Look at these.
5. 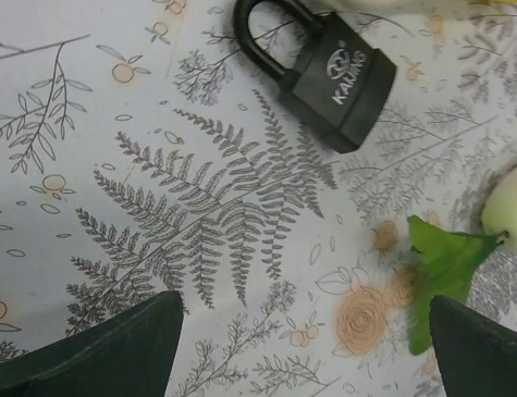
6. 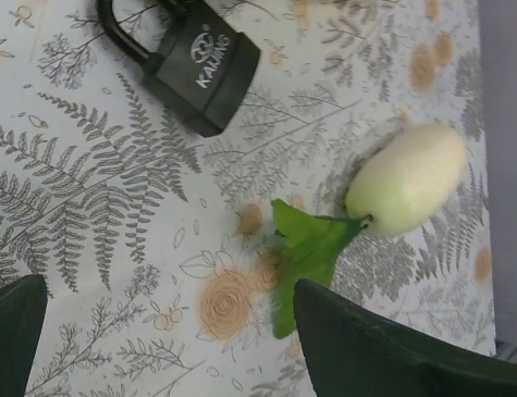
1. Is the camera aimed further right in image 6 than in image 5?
yes
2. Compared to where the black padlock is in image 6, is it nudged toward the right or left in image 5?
right
